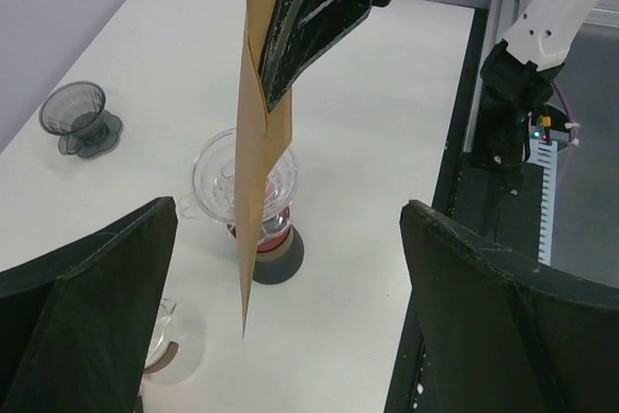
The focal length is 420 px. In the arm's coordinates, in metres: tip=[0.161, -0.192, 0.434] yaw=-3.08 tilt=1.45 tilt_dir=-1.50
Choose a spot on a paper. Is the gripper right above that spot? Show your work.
Paper: at (264, 134)
Going straight down, the gripper lands at: (328, 364)
Error right in the image: about -0.006 m
Error up in the image: about 0.020 m
Image right, in the arm's axes = (cos(yaw), sin(yaw)) = (cos(-3.08), sin(-3.08)) = (-0.998, -0.062)
Image up, in the arm's axes = (-sin(yaw), cos(yaw)) = (0.062, -0.998)
Move = error right * image right + error up * image up = -0.006 * (-0.998, -0.062) + 0.020 * (0.062, -0.998) = (0.007, -0.020) m
Target = tip + move = (0.161, -0.192) + (0.007, -0.020) = (0.168, -0.212) m
Length of the move = sqrt(0.007^2 + (-0.020)^2) = 0.021 m
Lined up (within 0.02 m)? 0.021 >= 0.02, so no
